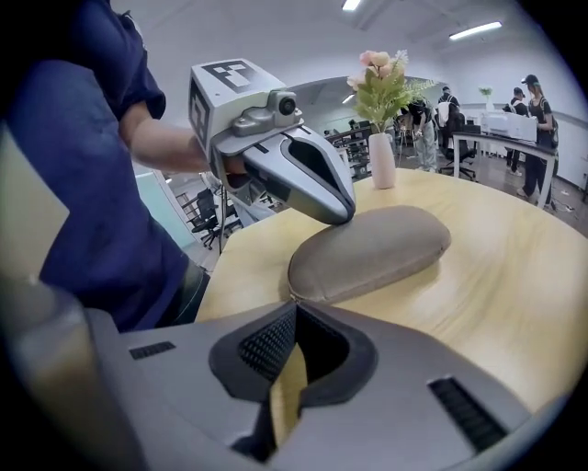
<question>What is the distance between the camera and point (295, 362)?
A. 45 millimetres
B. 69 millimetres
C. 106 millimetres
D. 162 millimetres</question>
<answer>C</answer>
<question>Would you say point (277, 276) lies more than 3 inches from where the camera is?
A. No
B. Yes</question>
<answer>B</answer>
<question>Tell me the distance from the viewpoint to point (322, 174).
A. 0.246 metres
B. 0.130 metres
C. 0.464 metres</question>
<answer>B</answer>
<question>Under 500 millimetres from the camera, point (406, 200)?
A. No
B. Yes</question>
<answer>B</answer>
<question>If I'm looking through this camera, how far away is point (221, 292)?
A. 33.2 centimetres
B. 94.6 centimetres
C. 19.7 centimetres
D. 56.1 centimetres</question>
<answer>C</answer>
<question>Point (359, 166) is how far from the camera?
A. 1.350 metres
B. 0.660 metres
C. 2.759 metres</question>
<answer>C</answer>
